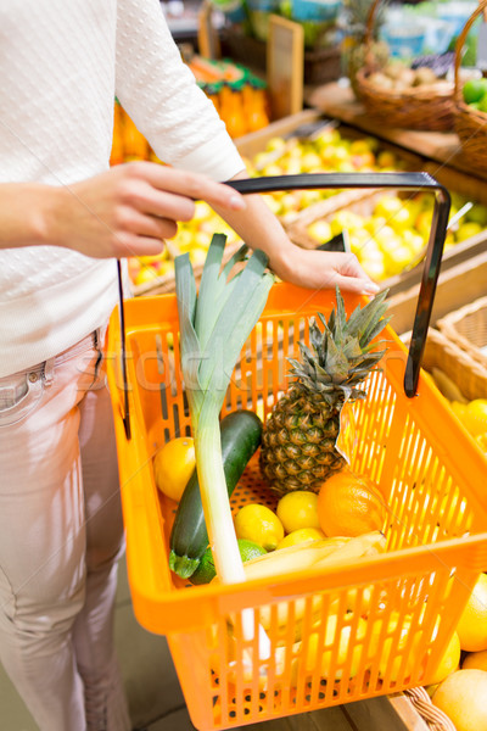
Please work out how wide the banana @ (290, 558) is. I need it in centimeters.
2.8cm
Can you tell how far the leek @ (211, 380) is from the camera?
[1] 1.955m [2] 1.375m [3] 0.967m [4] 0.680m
[3] 0.967m
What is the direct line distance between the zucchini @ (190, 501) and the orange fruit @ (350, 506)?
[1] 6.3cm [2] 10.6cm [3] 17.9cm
[3] 17.9cm
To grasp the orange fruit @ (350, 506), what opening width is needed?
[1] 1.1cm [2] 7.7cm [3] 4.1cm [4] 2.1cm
[2] 7.7cm
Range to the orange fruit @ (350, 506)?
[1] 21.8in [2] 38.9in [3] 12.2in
[2] 38.9in
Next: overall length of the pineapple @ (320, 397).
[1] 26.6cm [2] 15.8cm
[1] 26.6cm
